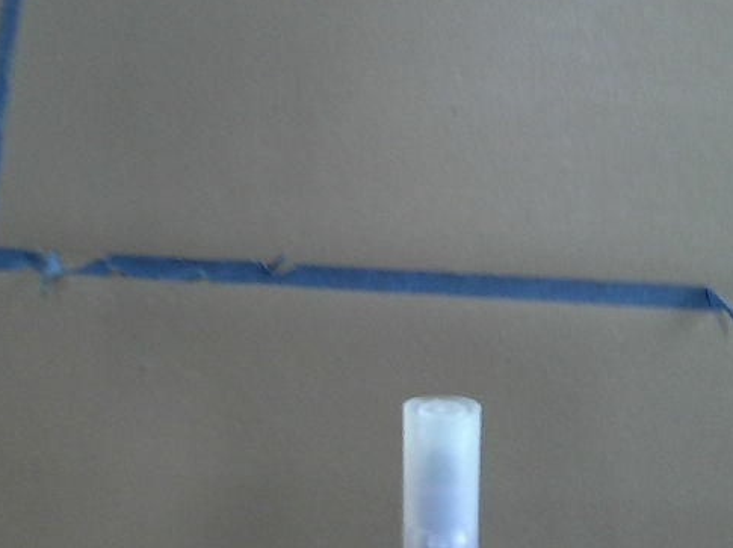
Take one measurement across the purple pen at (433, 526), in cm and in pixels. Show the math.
True span: about 1.5 cm
Endpoints: (404, 526), (476, 526)
Span in pixels = 476 - 404 = 72 px
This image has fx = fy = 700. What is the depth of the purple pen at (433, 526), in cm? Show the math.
Depth = focal length * true span / span in pixels = 700 * 1.5 / 72 = 14.6 cm
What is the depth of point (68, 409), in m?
0.288
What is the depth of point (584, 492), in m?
0.272
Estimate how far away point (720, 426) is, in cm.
27.4
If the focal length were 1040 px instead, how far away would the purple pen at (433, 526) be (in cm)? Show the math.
Depth = focal length * true span / span in pixels = 1040 * 1.5 / 72 = 21.7 cm
